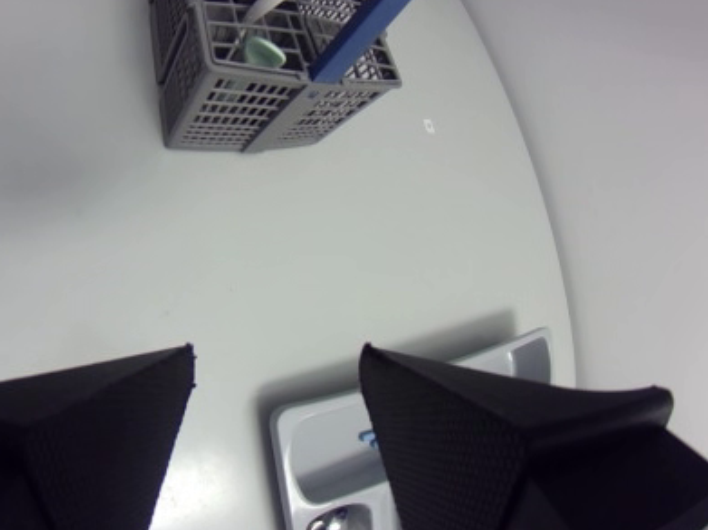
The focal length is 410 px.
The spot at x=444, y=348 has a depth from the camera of forty-three centimetres.
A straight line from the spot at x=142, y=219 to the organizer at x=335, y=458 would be twenty-five centimetres long.
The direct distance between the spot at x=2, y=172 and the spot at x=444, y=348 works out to forty-four centimetres.
